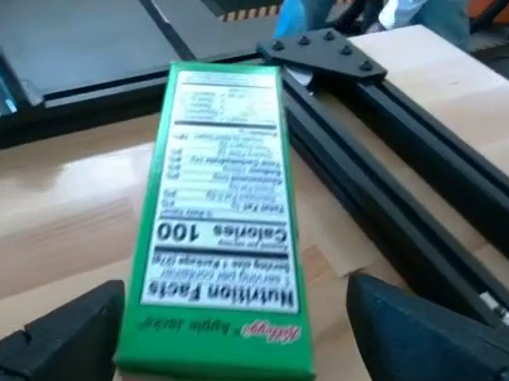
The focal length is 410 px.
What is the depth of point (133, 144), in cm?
24.0
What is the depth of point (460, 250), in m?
0.17
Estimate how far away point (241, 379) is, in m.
0.08
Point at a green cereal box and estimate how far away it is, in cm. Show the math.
Pixel: (221, 264)
Endpoints: (134, 254), (297, 254)
Apparent size = 297 - 134 = 163 px
True size ~ 3.9 cm
Distance = focal length * true size / apparent size = 410 * 3.9 / 163 = 9.8 cm
